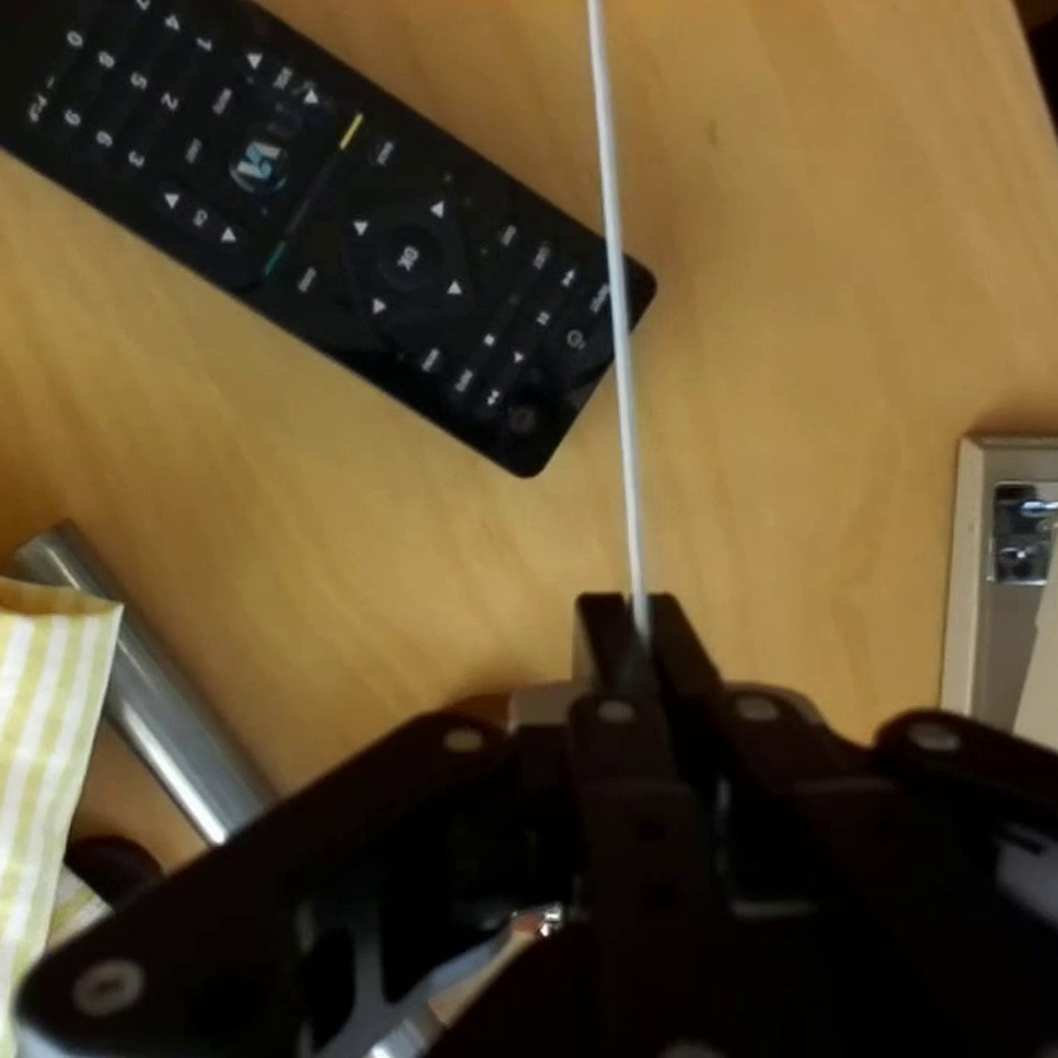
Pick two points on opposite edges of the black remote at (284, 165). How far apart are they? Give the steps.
Real span ≈ 5.6 cm
Endpoints: (210, 282), (348, 66)
Apparent span = √((348 − 210)² + (282 − 66)²) = 256 px
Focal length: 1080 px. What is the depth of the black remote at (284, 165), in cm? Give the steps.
Distance = focal length × real span ÷ apparent span = 1080 × 5.6 ÷ 256 = 23.6 cm
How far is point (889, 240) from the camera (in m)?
0.269
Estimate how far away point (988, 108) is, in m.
0.266
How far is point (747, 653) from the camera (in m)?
0.280
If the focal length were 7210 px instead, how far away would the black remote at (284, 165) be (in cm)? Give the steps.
Distance = focal length × real span ÷ apparent span = 7210 × 5.6 ÷ 256 = 157.7 cm
